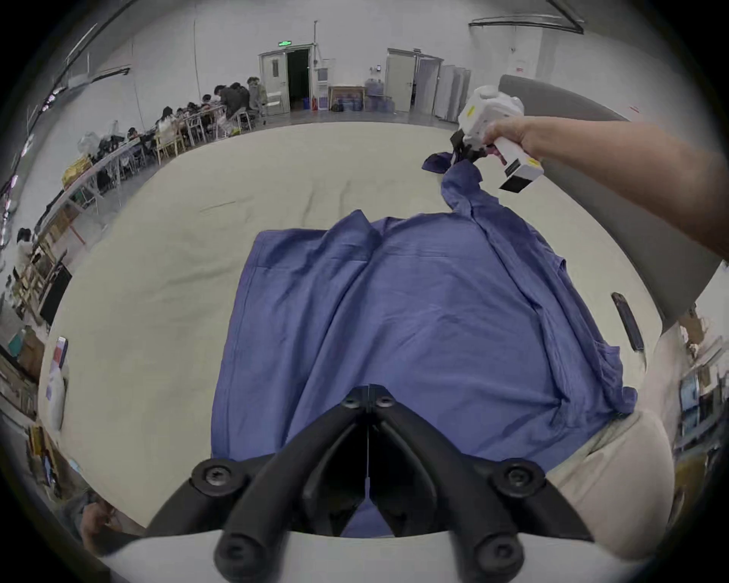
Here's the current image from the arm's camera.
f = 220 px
From where the picture was taken, the spot at pixel <308, 178> is about 0.43 m away.
Comparing how far the spot at pixel <392, 238> and the spot at pixel <334, 109> are from the camera, the nearer is the spot at pixel <392, 238>.
The distance between the lens and the spot at pixel <309, 166> is 0.48 m.
The spot at pixel <274, 235> is at a depth of 0.29 m.
The range from the camera to the spot at pixel <185, 261> is 0.27 m.
The estimated depth of the spot at pixel <429, 268> from the camera is 0.28 m.
A string stretched from the spot at pixel <185, 261> to the spot at pixel <309, 166> would measure 0.37 m.
